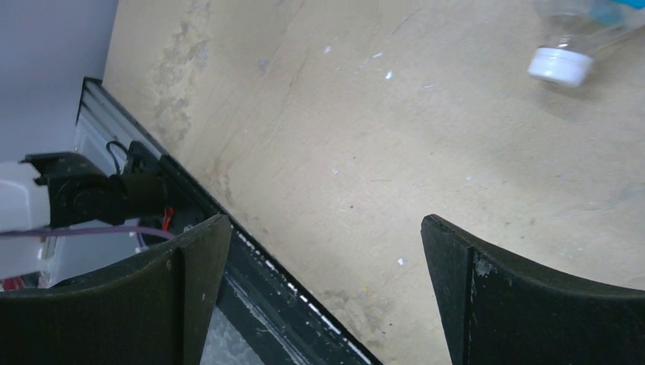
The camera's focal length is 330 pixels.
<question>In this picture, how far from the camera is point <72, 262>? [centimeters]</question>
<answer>It's 67.6cm away.</answer>
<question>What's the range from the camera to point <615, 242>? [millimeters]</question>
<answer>Its depth is about 212mm.</answer>
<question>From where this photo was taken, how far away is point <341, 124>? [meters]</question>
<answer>Estimated at 0.316m.</answer>
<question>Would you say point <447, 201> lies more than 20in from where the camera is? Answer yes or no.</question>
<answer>No.</answer>
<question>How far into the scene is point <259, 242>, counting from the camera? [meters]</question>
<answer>I'd estimate 0.388m.</answer>
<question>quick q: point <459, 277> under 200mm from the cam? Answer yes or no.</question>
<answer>Yes.</answer>
